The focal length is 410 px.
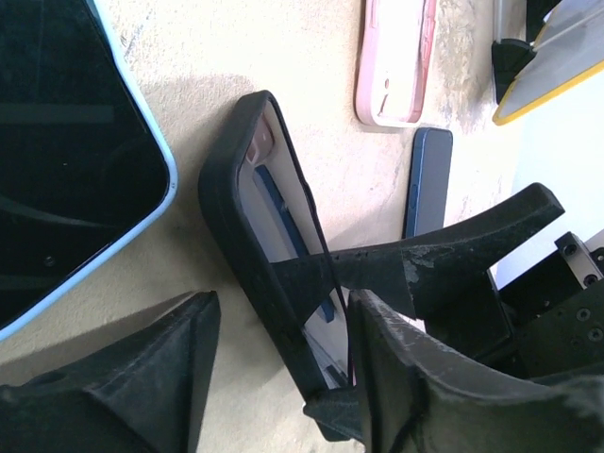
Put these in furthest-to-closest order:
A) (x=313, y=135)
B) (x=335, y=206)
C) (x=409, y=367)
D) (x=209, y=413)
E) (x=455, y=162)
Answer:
1. (x=455, y=162)
2. (x=335, y=206)
3. (x=313, y=135)
4. (x=209, y=413)
5. (x=409, y=367)

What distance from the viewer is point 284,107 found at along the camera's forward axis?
17.9cm

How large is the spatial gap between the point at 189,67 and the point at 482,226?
6.08 inches

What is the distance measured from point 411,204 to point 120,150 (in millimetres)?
233

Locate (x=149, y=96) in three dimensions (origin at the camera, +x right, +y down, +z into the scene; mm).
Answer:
(-48, -41, 128)

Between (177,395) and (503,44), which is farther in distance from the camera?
(503,44)

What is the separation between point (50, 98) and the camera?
0.096 metres

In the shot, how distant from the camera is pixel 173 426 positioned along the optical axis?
9.8 cm

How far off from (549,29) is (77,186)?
55.5 cm

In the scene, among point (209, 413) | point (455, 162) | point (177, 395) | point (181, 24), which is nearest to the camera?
point (177, 395)

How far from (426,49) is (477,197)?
0.853 ft

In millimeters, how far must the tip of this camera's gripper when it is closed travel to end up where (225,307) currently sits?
37

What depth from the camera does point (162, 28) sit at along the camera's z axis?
12.7 centimetres

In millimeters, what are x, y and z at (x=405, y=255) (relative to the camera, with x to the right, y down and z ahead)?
(53, 15, 205)

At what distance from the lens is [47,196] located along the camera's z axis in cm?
9.9

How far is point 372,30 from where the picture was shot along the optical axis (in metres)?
0.210

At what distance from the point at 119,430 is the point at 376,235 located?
22.3 cm

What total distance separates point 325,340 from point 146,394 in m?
0.093

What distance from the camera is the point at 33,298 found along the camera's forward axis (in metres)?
0.101

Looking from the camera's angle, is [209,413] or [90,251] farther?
[209,413]

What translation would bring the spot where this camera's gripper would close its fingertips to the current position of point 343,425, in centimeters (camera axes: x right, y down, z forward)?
(2.3, 5.1, 0.8)

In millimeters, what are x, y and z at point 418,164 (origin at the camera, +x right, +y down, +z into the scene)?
(85, -45, 296)

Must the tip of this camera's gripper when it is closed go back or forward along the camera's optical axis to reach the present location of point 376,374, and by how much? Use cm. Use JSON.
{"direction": "back", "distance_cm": 4.0}

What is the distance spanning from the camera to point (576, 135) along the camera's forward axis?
599 mm

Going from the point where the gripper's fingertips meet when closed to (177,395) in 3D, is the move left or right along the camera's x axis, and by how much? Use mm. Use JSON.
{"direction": "left", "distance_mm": 25}

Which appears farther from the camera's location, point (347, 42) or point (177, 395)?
point (347, 42)

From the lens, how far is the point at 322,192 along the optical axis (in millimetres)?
214
